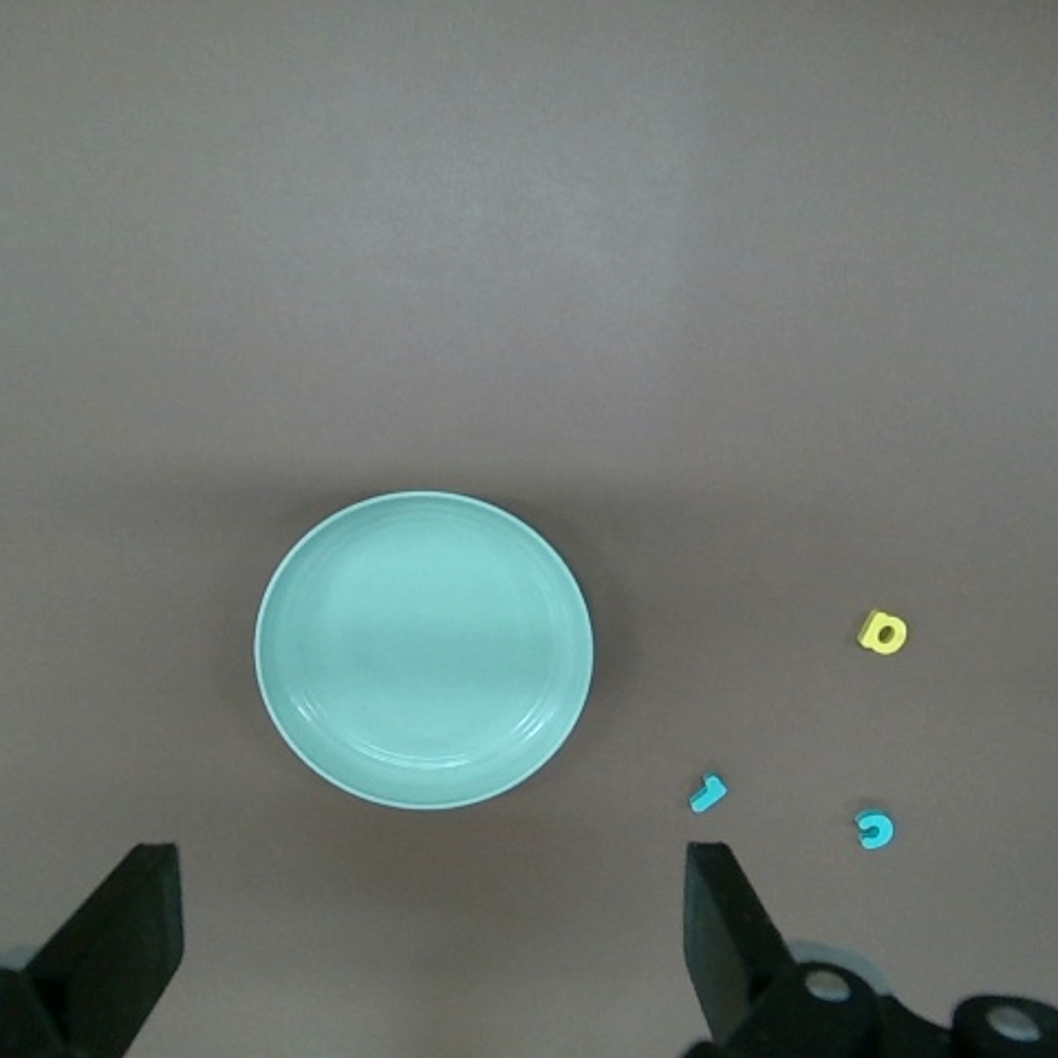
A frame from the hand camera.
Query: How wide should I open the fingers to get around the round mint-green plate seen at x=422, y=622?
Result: about 0.196 m
